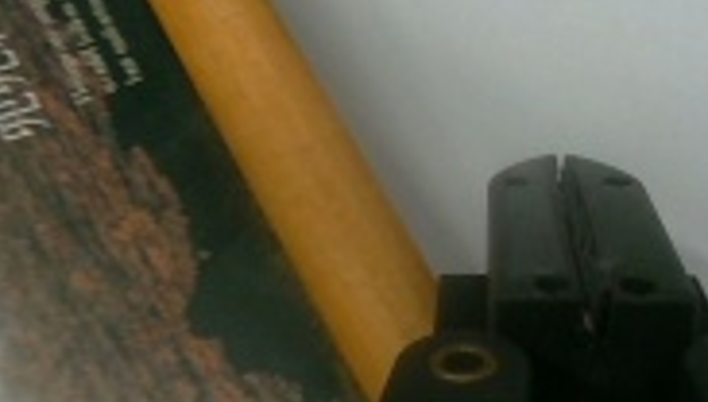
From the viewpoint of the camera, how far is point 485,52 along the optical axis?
6.10 inches

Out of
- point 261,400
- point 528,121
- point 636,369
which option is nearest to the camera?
point 636,369

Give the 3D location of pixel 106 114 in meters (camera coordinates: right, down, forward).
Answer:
(-0.032, -0.011, 0.115)

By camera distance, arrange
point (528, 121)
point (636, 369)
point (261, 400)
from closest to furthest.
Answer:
1. point (636, 369)
2. point (261, 400)
3. point (528, 121)

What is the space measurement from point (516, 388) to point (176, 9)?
0.242 ft

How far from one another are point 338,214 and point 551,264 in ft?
0.108

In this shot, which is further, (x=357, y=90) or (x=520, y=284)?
(x=357, y=90)

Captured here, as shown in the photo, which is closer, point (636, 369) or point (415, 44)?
point (636, 369)

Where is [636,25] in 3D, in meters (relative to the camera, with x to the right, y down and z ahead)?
(0.053, -0.033, 0.152)

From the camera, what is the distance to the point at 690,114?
140 millimetres

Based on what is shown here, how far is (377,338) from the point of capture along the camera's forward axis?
9.2 centimetres

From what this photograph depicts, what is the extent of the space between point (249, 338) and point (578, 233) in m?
0.042

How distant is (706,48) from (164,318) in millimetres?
105

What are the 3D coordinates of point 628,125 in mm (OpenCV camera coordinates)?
(48, -13, 142)

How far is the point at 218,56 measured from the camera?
0.372 ft

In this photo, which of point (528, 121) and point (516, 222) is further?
point (528, 121)

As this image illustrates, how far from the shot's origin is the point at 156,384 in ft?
0.341

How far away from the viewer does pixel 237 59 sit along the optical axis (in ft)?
0.370

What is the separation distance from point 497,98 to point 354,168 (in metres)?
0.049

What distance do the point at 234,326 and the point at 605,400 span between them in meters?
0.048

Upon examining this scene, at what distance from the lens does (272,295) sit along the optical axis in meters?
0.106

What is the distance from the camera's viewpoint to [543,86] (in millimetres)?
149

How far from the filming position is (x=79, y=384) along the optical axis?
0.344 feet
